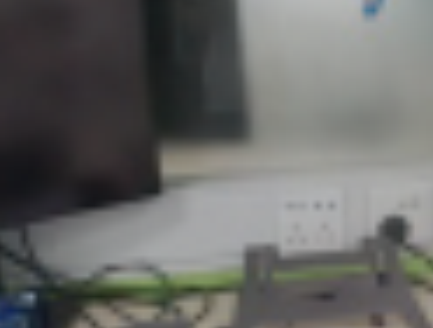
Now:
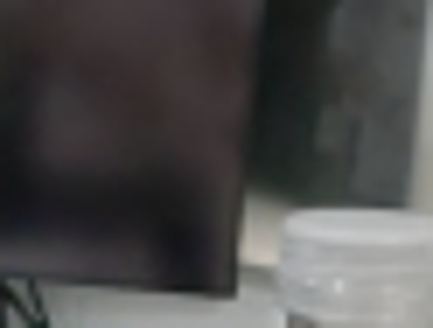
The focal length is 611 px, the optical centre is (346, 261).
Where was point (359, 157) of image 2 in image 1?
[207, 91]
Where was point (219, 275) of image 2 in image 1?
[150, 184]
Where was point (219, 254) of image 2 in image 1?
[148, 171]
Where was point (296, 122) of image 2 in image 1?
[171, 80]
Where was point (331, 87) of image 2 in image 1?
[188, 54]
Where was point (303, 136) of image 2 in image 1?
[177, 88]
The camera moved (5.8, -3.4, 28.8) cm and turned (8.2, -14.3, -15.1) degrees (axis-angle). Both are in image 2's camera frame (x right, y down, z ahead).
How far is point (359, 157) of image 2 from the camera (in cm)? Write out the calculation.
Same point in image 1: (207, 91)
Lens distortion: too large to triangulate
Depth by eye ≈ 46.7 cm
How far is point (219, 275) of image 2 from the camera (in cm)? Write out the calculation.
Same point in image 1: (150, 184)
Lens distortion: too large to triangulate
Depth by eye ≈ 44.1 cm
